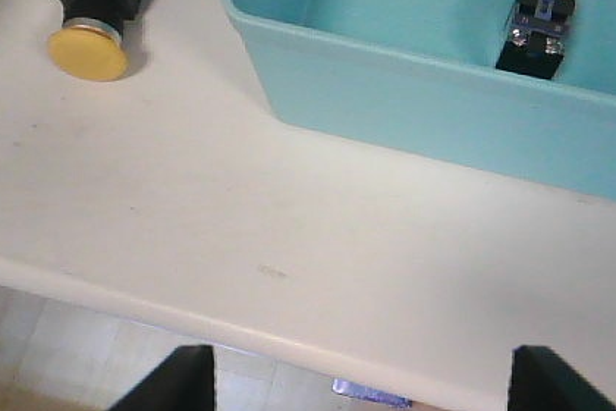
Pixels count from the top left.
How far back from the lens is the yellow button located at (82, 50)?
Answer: 364 millimetres.
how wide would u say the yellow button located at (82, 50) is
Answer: 38 millimetres.
